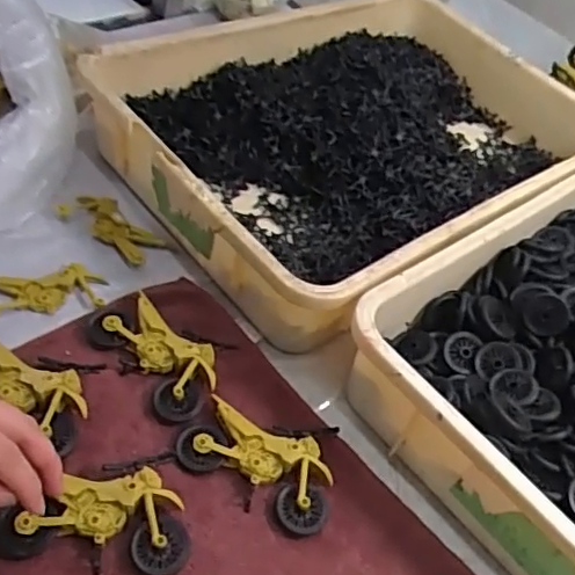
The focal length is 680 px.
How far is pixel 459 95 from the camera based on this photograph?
0.89 meters

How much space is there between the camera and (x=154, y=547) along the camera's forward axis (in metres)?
0.43

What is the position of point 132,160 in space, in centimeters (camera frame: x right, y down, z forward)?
(-14.4, -11.8, 63.2)

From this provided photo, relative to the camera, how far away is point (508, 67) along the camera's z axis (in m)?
0.84

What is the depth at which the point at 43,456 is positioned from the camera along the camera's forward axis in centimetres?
39.4

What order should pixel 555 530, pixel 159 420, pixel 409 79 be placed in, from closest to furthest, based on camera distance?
pixel 555 530 → pixel 159 420 → pixel 409 79

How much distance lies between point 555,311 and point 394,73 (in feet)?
1.21

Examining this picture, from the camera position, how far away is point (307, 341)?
1.858 feet

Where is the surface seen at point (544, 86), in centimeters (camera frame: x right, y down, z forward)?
(31.5, -24.7, 82.9)

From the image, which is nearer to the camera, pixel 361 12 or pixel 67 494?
pixel 67 494

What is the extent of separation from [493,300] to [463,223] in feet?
0.24

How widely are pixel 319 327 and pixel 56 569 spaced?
0.26 meters

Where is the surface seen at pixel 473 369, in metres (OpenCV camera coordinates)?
(0.155, 0.068, 0.563)

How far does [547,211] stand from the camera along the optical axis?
2.154ft

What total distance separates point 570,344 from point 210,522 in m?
0.33

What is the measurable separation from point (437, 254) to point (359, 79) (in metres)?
0.29

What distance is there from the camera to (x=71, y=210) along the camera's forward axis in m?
0.63

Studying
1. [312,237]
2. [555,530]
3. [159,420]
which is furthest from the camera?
[312,237]

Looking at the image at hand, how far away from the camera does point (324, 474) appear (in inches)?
19.43

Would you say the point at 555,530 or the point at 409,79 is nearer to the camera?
the point at 555,530

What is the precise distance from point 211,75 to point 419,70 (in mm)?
272

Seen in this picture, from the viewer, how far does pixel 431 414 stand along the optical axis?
0.46m
